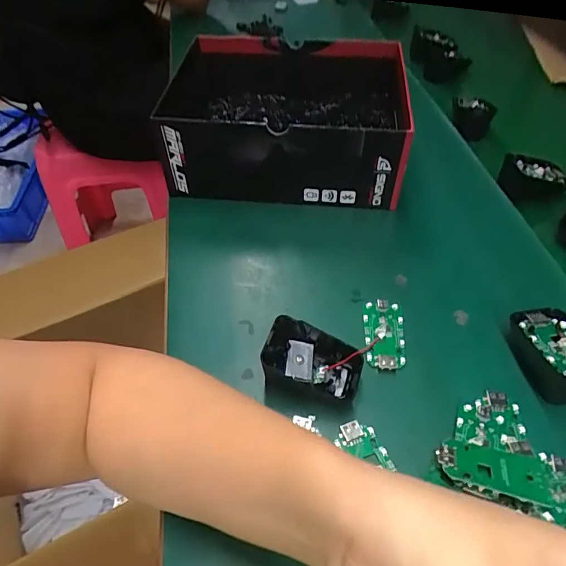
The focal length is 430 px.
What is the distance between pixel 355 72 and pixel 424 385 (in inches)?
15.51

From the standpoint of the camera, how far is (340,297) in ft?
1.230

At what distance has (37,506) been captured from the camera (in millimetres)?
795

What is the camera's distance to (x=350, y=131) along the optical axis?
385mm

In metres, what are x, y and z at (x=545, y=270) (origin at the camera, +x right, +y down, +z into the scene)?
(0.238, -0.011, 0.395)

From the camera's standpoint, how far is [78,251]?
2.898 feet

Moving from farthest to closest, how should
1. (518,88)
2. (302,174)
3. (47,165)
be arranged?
1. (518,88)
2. (47,165)
3. (302,174)

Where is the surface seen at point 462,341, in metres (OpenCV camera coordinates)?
(0.143, 0.046, 0.346)

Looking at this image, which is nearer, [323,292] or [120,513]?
[323,292]

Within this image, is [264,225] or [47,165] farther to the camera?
[47,165]

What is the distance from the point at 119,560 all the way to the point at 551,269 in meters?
0.588

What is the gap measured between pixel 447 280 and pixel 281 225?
165 millimetres

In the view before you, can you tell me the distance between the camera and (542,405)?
12.22 inches

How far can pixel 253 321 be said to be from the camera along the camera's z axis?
1.176 feet

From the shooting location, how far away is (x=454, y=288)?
1.260 feet

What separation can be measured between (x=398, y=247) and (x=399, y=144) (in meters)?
0.094

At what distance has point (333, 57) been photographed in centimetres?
50.7

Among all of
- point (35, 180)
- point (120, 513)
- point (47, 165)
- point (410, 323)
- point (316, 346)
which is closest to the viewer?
point (316, 346)

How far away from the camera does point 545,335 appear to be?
31.8 centimetres

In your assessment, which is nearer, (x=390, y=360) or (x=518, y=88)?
(x=390, y=360)

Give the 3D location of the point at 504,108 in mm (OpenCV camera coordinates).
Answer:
(629, -496, 1237)

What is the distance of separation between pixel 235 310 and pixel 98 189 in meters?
1.104

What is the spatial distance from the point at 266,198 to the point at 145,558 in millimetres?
467
